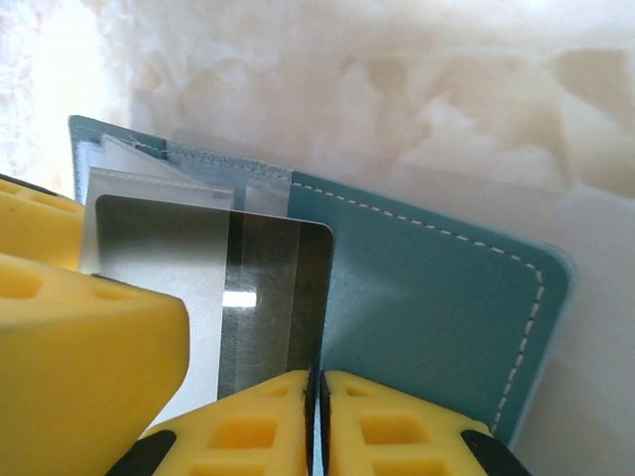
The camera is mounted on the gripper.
the card holder located at column 427, row 297 distance to camera:
7.3 cm
measured depth of the surface at column 561, row 145:
6.3 cm
distance the surface at column 405, row 98 to the card holder located at column 427, row 297:
4.0 cm
